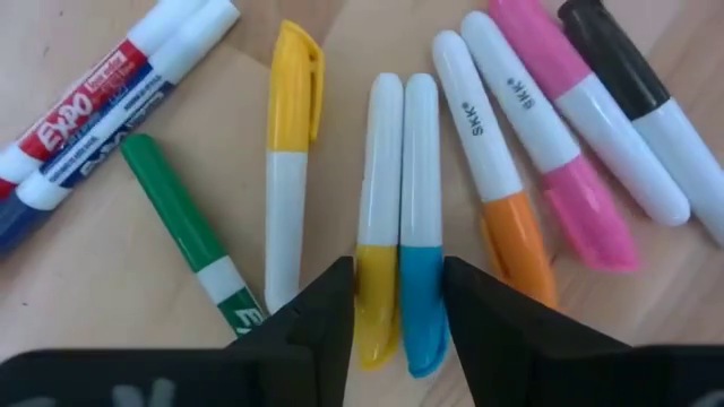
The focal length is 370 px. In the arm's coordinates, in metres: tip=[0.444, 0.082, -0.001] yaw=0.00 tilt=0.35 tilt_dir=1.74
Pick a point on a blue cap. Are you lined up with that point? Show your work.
Blue cap: at (421, 322)
Where the gripper would land: (398, 267)
Offset right in the picture ≈ 0.006 m
Offset up in the picture ≈ -0.013 m
Picture right, in the arm's axes = (cos(yaw), sin(yaw)) = (cos(0.00), sin(0.00)) = (1.000, 0.000)
Picture up, in the arm's axes = (-sin(yaw), cos(yaw)) = (0.000, 1.000)
Move = offset right * picture right + offset up * picture up = 0.006 * (1.000, 0.000) + (-0.013) * (0.000, 1.000) = (0.006, -0.013) m
Goal = tip + move = (0.444, 0.082) + (0.006, -0.013) = (0.450, 0.069) m
Length of the move = sqrt(0.006^2 + (-0.013)^2) = 0.014 m
Lined up (within 0.02 m)? 0.014 < 0.02, so yes
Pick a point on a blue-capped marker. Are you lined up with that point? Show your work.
Blue-capped marker: at (421, 204)
Where the gripper would land: (398, 267)
Offset right in the picture ≈ 0.006 m
Offset up in the picture ≈ 0.019 m
Picture right, in the arm's axes = (cos(yaw), sin(yaw)) = (cos(0.00), sin(0.00)) = (1.000, 0.000)
Picture up, in the arm's axes = (-sin(yaw), cos(yaw)) = (0.000, 1.000)
Move = offset right * picture right + offset up * picture up = 0.006 * (1.000, 0.000) + 0.019 * (0.000, 1.000) = (0.006, 0.019) m
Goal = tip + move = (0.444, 0.082) + (0.006, 0.019) = (0.450, 0.101) m
Length of the move = sqrt(0.006^2 + 0.019^2) = 0.01992 m
Lined up (within 0.02 m)? 0.01992 < 0.02, so yes
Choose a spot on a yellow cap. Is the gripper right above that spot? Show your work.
Yellow cap: at (377, 311)
Where the gripper would land: (398, 267)
Offset right in the picture ≈ -0.006 m
Offset up in the picture ≈ -0.011 m
Picture right, in the arm's axes = (cos(yaw), sin(yaw)) = (cos(0.00), sin(0.00)) = (1.000, 0.000)
Picture up, in the arm's axes = (-sin(yaw), cos(yaw)) = (0.000, 1.000)
Move = offset right * picture right + offset up * picture up = -0.006 * (1.000, 0.000) + (-0.011) * (0.000, 1.000) = (-0.006, -0.011) m
Goal = tip + move = (0.444, 0.082) + (-0.006, -0.011) = (0.438, 0.071) m
Length of the move = sqrt((-0.006)^2 + (-0.011)^2) = 0.013 m
Lined up (within 0.02 m)? 0.013 < 0.02, so yes
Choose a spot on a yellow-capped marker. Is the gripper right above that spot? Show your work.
Yellow-capped marker: at (379, 204)
Where the gripper would land: (398, 267)
Offset right in the picture ≈ -0.006 m
Offset up in the picture ≈ 0.019 m
Picture right, in the arm's axes = (cos(yaw), sin(yaw)) = (cos(0.00), sin(0.00)) = (1.000, 0.000)
Picture up, in the arm's axes = (-sin(yaw), cos(yaw)) = (0.000, 1.000)
Move = offset right * picture right + offset up * picture up = -0.006 * (1.000, 0.000) + 0.019 * (0.000, 1.000) = (-0.006, 0.019) m
Goal = tip + move = (0.444, 0.082) + (-0.006, 0.019) = (0.438, 0.101) m
Length of the move = sqrt((-0.006)^2 + 0.019^2) = 0.01992 m
Lined up (within 0.02 m)? 0.01992 < 0.02, so yes
